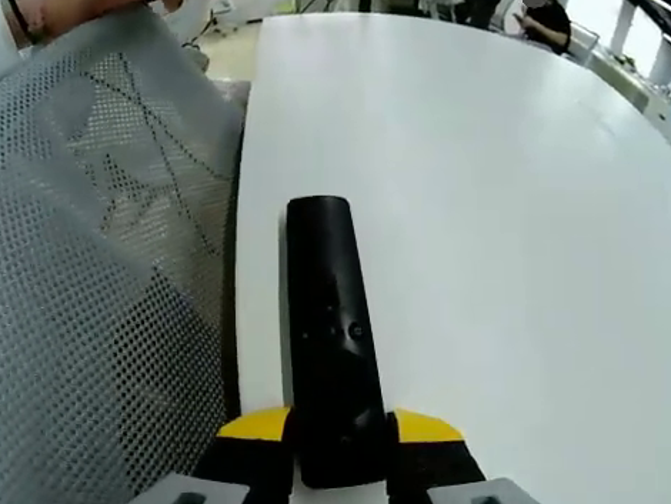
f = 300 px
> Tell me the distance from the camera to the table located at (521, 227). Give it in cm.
18.5 centimetres
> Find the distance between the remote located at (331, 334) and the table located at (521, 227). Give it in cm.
15.8 centimetres
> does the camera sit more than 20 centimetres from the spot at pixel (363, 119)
yep
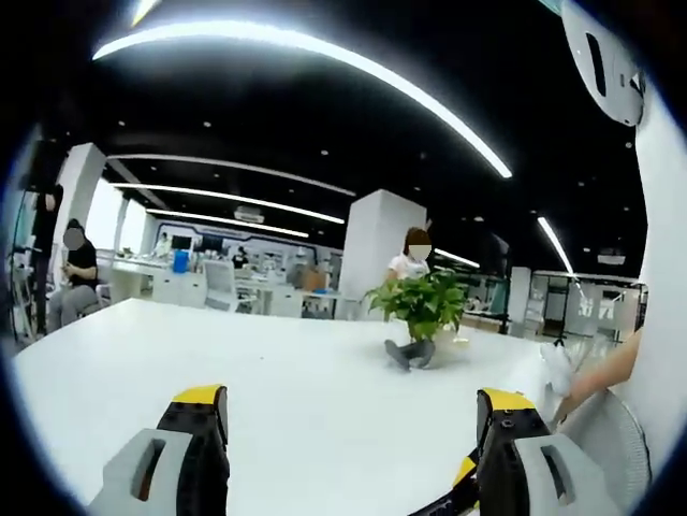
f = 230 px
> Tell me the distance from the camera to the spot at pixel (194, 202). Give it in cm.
420.8 centimetres
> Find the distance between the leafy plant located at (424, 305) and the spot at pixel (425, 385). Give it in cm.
26.7 centimetres
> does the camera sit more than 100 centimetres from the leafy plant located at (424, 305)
nope
